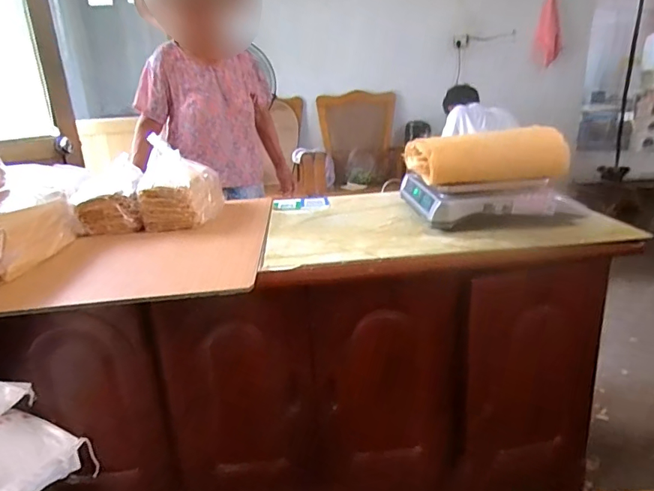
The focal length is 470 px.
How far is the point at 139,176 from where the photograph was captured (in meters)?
1.22

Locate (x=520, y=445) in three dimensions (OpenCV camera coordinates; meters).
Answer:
(0.441, 0.456, 1.066)

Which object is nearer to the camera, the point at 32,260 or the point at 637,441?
the point at 32,260

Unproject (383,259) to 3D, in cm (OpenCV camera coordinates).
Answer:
(10.8, 2.6, 89.0)

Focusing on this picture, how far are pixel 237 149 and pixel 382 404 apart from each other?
3.393 ft

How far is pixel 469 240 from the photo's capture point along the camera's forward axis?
3.142 ft

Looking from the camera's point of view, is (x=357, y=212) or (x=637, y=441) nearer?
(x=357, y=212)

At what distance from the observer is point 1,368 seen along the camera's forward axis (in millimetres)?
875

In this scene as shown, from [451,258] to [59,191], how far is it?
88.6cm

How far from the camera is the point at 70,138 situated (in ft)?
5.65

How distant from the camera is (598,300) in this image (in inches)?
39.86

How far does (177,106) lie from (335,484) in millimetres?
1265

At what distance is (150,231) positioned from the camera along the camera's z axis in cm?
114.7

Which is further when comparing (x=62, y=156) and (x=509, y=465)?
(x=62, y=156)

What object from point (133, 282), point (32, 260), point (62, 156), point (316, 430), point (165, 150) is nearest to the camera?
point (133, 282)

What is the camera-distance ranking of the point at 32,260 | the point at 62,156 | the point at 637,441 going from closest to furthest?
the point at 32,260, the point at 637,441, the point at 62,156

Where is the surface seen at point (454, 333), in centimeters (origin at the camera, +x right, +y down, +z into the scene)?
(26.4, 18.3, 97.1)

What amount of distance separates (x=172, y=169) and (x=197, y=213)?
0.532 feet

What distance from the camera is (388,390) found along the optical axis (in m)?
1.05

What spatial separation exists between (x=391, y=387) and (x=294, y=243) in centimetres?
38.7

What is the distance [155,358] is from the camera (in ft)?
3.27

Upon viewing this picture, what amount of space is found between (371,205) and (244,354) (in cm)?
53.6

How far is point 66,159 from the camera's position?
67.89 inches
